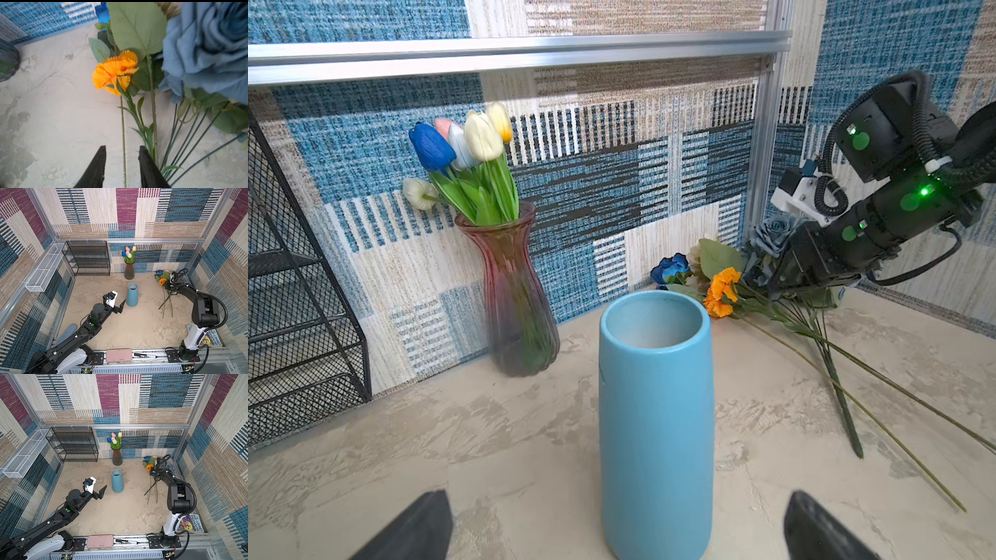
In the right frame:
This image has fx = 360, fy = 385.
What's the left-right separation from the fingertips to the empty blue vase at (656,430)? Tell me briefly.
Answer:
Roughly 29 mm right.
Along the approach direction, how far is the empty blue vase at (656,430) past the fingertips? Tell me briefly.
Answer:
Close to 104 mm.
